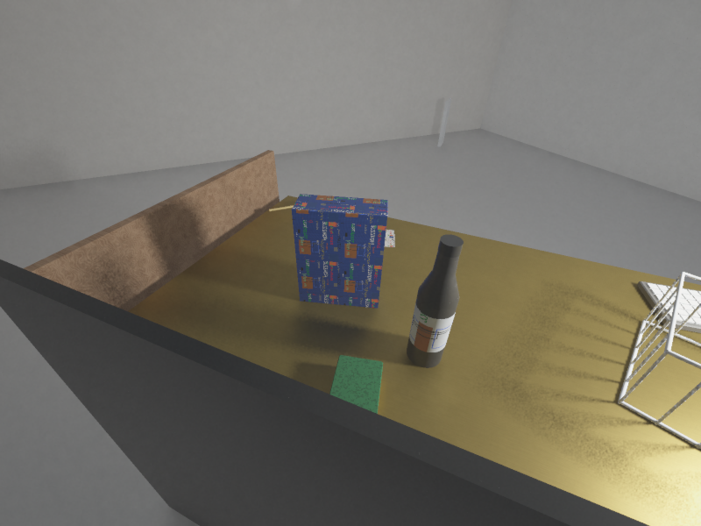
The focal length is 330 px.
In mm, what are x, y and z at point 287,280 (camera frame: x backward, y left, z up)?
(-714, 137, -37)

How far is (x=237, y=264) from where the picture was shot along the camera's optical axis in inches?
29.74

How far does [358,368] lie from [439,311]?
0.151m

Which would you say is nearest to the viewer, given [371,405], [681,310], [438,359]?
[371,405]

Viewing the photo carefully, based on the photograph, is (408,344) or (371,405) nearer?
(371,405)

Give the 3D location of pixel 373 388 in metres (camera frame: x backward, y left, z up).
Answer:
(-0.471, -0.034, -0.182)

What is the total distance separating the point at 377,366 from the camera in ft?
1.649

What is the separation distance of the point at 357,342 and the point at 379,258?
0.155m

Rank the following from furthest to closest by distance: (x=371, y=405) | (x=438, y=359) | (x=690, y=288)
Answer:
1. (x=690, y=288)
2. (x=438, y=359)
3. (x=371, y=405)

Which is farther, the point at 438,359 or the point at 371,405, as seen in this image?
the point at 438,359

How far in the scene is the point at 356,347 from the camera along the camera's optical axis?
0.570 m

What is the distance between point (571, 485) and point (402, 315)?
1.108ft

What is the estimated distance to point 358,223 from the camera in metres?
0.541

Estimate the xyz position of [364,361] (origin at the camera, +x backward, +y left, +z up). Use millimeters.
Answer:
(-509, -21, -154)

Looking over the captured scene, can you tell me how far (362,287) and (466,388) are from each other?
24.5 cm

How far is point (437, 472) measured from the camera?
9.12 inches

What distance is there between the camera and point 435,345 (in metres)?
0.507

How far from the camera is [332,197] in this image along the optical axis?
0.577 meters

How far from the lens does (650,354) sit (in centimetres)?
48.1

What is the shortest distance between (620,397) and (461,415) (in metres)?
0.253

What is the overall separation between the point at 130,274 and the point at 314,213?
420 mm

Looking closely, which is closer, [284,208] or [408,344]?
[408,344]

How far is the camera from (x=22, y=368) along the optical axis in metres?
1.256
